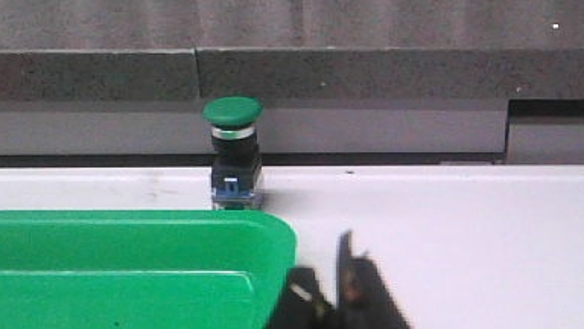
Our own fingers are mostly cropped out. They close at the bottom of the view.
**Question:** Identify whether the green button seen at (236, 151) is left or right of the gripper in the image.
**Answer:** From what I can see, left.

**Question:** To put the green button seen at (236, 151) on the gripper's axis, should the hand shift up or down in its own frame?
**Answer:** Shift down.

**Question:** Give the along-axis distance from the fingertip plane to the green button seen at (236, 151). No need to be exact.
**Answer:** Around 341mm to go.

